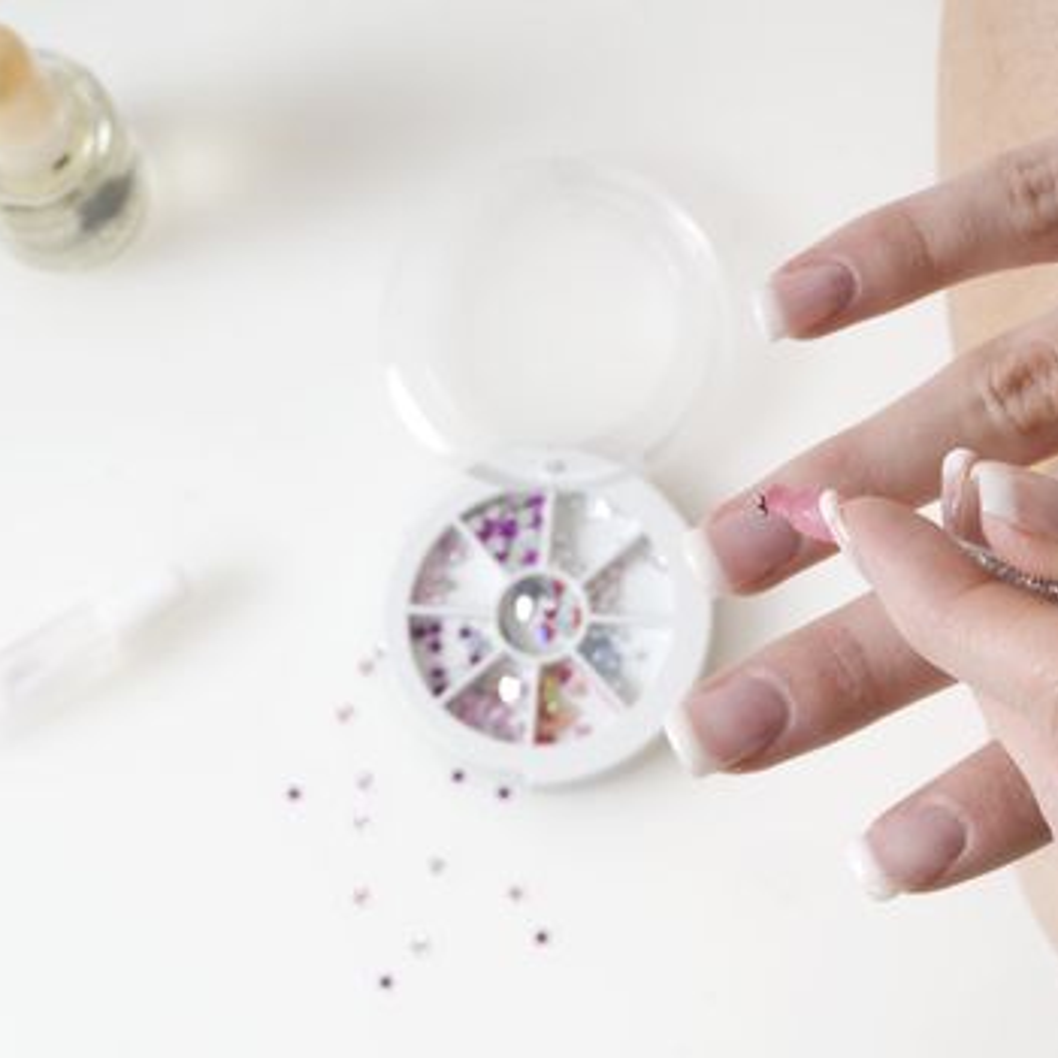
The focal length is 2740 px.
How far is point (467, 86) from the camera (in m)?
0.471
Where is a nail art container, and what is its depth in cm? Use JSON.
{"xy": [551, 470], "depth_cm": 44.9}
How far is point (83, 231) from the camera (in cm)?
45.4
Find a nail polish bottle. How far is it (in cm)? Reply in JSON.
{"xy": [37, 149], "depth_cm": 43.5}
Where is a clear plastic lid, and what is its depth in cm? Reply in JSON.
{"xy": [551, 315], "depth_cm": 46.6}
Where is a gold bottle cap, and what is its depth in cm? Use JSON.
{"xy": [1, 98], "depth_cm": 42.3}
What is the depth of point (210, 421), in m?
0.456
